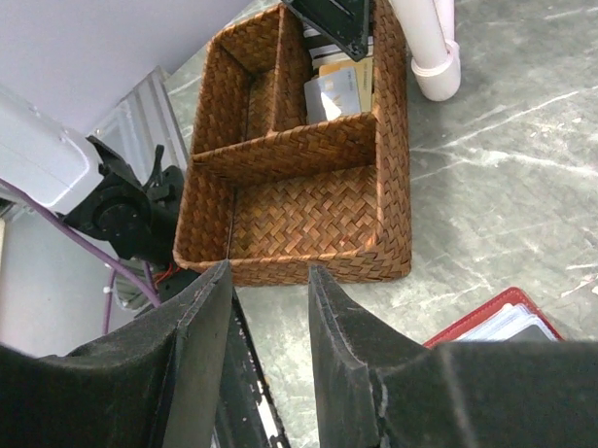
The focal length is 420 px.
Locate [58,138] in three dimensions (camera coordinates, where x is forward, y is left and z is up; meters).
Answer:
(0.315, 0.185, 0.066)

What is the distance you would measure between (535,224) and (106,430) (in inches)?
12.82

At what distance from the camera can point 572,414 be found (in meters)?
0.031

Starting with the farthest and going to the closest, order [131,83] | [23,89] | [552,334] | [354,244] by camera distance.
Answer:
[131,83] > [23,89] > [354,244] > [552,334]

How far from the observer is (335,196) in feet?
1.311

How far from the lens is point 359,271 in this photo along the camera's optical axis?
1.075 feet

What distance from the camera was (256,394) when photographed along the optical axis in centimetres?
37.7

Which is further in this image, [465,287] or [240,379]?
[240,379]

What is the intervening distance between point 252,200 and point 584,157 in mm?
292

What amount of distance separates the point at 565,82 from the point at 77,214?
1.338 ft

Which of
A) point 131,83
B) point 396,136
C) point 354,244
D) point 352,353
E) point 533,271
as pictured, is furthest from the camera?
point 131,83

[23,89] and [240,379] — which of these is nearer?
[240,379]

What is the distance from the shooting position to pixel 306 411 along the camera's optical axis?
35.0 cm

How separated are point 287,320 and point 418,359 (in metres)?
0.357

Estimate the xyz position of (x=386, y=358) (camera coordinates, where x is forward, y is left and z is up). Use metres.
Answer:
(0.071, -0.015, -0.022)

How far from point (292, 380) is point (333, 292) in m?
0.278

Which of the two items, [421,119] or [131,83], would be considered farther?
[131,83]

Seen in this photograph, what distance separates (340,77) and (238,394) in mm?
308

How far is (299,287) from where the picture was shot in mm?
390

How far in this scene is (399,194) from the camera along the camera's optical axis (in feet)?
1.076

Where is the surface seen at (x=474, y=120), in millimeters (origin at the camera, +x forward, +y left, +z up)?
(359, -148, 87)

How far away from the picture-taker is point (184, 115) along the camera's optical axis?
0.560m

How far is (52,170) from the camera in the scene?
0.319 metres
